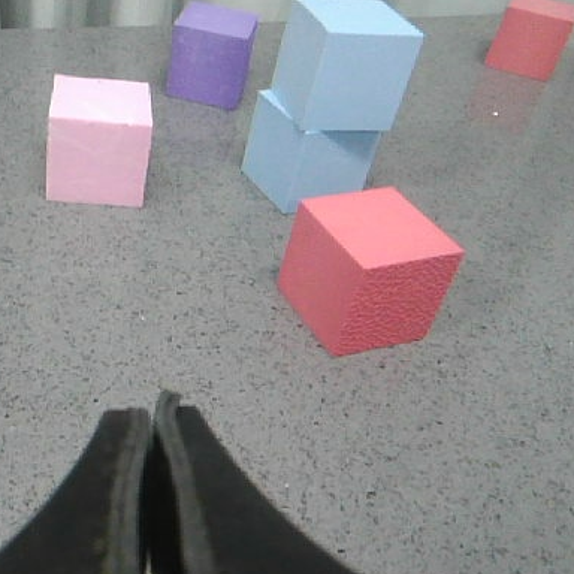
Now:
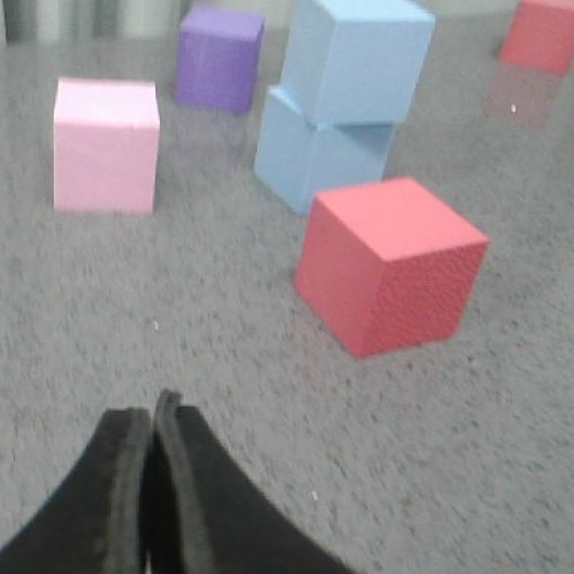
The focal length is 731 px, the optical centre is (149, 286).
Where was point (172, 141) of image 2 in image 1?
[163, 135]
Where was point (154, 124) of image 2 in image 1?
[147, 123]
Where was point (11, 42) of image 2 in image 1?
[5, 26]
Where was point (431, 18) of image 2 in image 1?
[419, 33]
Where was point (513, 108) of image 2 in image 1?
[495, 113]
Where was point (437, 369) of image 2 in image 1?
[407, 369]
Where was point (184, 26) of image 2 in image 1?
[179, 23]
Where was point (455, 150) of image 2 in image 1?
[436, 154]
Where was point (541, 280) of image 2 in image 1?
[510, 286]
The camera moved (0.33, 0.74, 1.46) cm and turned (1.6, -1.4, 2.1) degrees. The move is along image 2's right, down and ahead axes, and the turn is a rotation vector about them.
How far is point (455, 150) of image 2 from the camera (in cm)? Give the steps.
Same point in image 1: (436, 154)
Lens distortion: small
With the camera's turn undone = (436, 154) rotated by (-1.6, 1.4, -2.1) degrees = (451, 163)
Disparity in y = 163 − 150 = 13 px
Pixels from centre = 163 − 286 = -123 px
Depth = (focal length × move down − pixels from centre × move ahead) ÷ disparity = (731 × 0.74 − (-123) × 1.46) ÷ 13 = (540.94 − (-179.58)) ÷ 13 = 720.52 ÷ 13 = 55.4 cm
